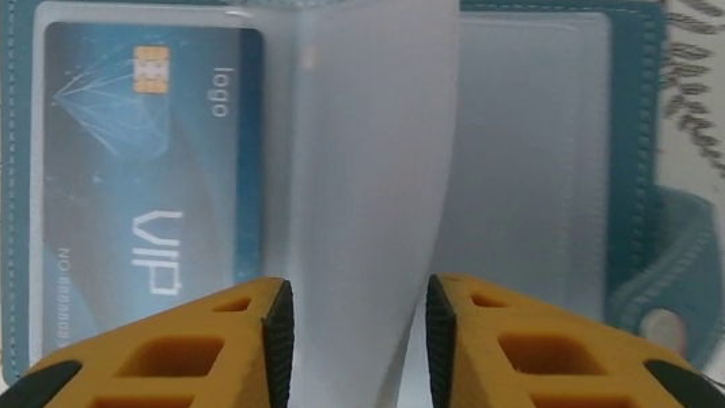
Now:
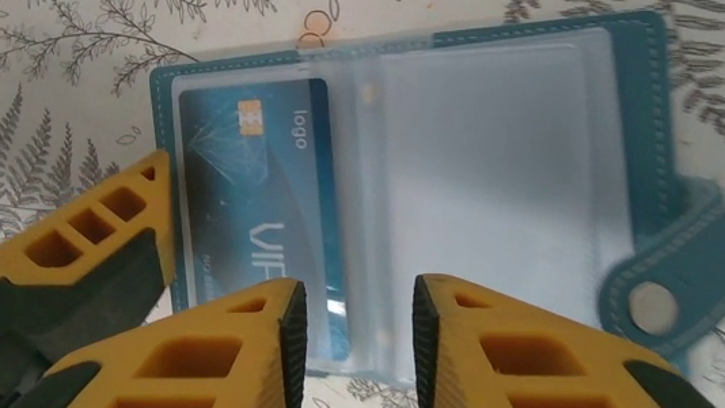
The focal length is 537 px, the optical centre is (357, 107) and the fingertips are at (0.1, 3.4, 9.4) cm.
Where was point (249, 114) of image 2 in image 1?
[149, 65]
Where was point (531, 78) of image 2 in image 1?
[518, 61]
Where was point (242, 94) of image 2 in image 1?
[143, 37]
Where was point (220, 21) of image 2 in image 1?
out of view
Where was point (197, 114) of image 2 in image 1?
[71, 57]
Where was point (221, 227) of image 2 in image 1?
[91, 212]
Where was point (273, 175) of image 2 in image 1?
[175, 149]
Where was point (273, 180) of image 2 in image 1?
[175, 154]
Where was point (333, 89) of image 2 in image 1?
[272, 45]
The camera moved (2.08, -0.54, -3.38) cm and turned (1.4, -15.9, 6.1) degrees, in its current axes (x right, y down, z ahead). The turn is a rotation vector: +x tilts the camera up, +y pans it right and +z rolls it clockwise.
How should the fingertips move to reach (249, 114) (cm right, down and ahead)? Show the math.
Match in image 1: (149, 65)
Lens distortion: small
Corrected for the turn = (149, 65) rotated by (-1.4, 15.9, -6.1) degrees = (305, 94)
Parallax in x = 305 - 249 = 56 px
Pixels from centre = 305 - 357 = -52 px
Depth = (focal length * move right - pixels from centre * move ahead) / parallax = (537 * 2.08 - (-52) * (-3.38)) / 56 = (1116.96 - 175.76) / 56 = 941.2 / 56 = 16.8 cm
Right of the camera = (x - centre x) * depth / focal length = (249 - 357) * 16.8 / 537 = -3.4 cm
Down from the camera = (y - centre y) * depth / focal length = (114 - 107) * 16.8 / 537 = 0.2 cm
Offset = (right, down, depth) - fingertips = (-3.4, 0.2, 16.8) - (0.1, 3.4, 9.4) = (-3.5, -3.2, 7.4) cm
Between the fingers? no
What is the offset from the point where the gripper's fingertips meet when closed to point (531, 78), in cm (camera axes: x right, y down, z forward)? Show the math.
Match in image 1: (518, 61)
Lens distortion: small
Corrected for the turn = (518, 61) rotated by (-1.4, 15.9, -6.1) degrees = (693, 41)
Parallax in x = 693 - 531 = 162 px
Pixels from centre = 693 - 357 = 336 px
Depth = (focal length * move right - pixels from centre * move ahead) / parallax = (537 * 2.08 - 336 * (-3.38)) / 162 = (1116.96 - (-1135.68)) / 162 = 2252.64 / 162 = 13.9 cm
Right of the camera = (x - centre x) * depth / focal length = (531 - 357) * 13.9 / 537 = 4.5 cm
Down from the camera = (y - centre y) * depth / focal length = (78 - 107) * 13.9 / 537 = -0.8 cm
Offset = (right, down, depth) - fingertips = (4.5, -0.8, 13.9) - (0.1, 3.4, 9.4) = (4.4, -4.2, 4.5) cm
Between the fingers? no
